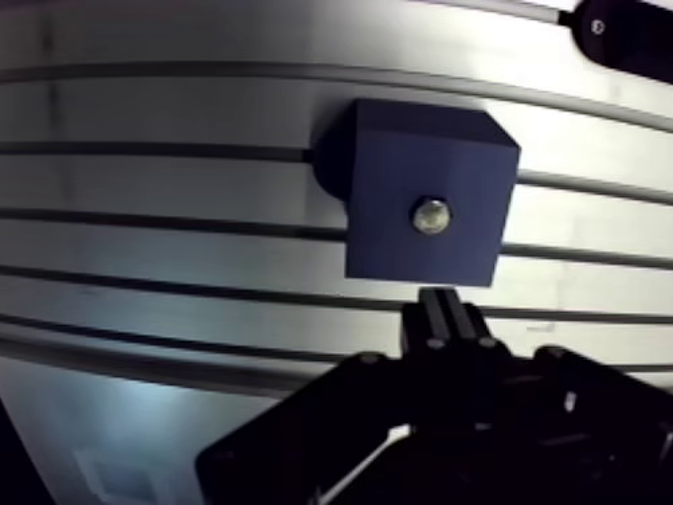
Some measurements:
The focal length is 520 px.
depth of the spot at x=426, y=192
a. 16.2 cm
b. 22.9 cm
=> b. 22.9 cm
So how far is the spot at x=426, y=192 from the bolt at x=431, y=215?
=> 1.1 cm
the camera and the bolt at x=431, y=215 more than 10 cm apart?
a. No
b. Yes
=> b. Yes
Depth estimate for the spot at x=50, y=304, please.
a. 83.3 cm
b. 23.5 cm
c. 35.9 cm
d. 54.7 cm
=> c. 35.9 cm
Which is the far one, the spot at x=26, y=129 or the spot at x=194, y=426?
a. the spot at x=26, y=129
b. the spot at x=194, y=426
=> b. the spot at x=194, y=426
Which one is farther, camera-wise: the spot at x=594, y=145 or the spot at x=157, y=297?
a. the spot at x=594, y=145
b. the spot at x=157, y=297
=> b. the spot at x=157, y=297
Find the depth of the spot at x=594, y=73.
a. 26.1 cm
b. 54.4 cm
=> a. 26.1 cm
